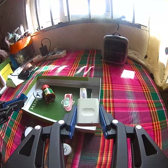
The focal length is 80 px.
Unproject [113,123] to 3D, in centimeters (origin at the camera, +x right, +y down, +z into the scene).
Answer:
(3.1, 4.2, 7.3)

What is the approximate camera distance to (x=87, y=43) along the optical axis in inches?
19.43

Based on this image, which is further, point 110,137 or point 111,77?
point 111,77

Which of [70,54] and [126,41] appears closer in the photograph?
[126,41]

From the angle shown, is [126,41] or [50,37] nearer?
[126,41]

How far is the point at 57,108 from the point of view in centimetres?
20.8

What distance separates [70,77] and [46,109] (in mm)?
123

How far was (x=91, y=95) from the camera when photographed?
228mm

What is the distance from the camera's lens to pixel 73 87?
0.258 meters

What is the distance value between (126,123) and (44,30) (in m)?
0.752

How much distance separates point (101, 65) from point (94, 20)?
31.3cm

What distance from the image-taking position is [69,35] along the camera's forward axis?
1.552ft

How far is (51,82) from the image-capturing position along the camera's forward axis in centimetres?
28.3

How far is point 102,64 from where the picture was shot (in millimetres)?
357

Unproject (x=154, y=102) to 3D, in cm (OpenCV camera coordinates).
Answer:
(22.6, 5.7, 17.6)

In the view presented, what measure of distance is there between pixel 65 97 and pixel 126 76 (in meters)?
0.239

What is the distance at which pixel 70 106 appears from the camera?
202 mm
